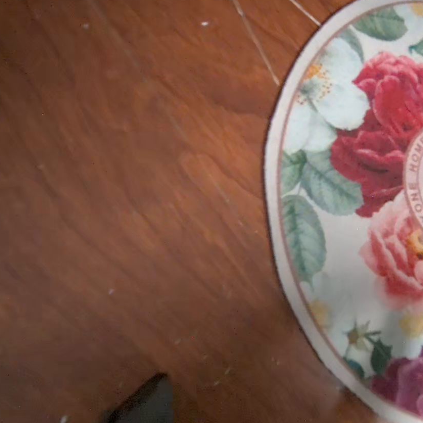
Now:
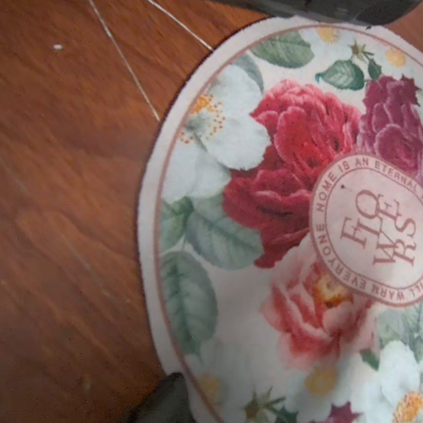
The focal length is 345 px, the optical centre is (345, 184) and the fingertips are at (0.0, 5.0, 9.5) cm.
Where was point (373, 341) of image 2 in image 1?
out of view
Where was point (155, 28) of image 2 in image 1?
[275, 7]
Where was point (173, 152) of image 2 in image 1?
[291, 112]
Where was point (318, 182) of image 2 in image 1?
[411, 145]
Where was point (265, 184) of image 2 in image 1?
[365, 143]
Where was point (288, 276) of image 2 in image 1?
[384, 226]
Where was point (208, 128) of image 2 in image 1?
[318, 92]
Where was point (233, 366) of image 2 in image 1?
[338, 297]
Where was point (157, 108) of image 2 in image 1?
[276, 74]
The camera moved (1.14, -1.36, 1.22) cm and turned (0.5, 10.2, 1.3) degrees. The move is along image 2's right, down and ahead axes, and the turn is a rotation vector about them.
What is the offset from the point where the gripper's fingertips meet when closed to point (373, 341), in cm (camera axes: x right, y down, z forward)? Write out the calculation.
In image 1: out of view, so can't triangulate
Estimated depth: about 13.2 cm
Right of the camera: about 1.1 cm
Down from the camera: about 5.6 cm
Offset = (right, down, depth) - fingertips = (1.1, 5.6, 13.2) - (0.0, 5.0, 9.5) = (1.1, 0.6, 3.7) cm
Between the fingers? no
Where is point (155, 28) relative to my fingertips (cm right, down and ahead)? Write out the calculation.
In image 1: (275, 7)
Lens distortion: small
With the camera's turn undone = (275, 7) rotated by (-0.5, -10.2, -1.3) degrees = (204, 4)
Shift in x = 204 - 155 = 49 px
Pixels from centre = 204 - 345 = -141 px
Depth = (focal length * move right - pixels from centre * move ahead) / shift = (345 * 1.14 - (-141) * 1.22) / 49 = (393.3 - (-172.02)) / 49 = 565.32 / 49 = 11.5 cm
Right of the camera: about -6.3 cm
Down from the camera: about -4.9 cm
Offset = (right, down, depth) - fingertips = (-6.3, -4.9, 11.5) - (0.0, 5.0, 9.5) = (-6.3, -9.9, 2.0) cm
Between the fingers? no
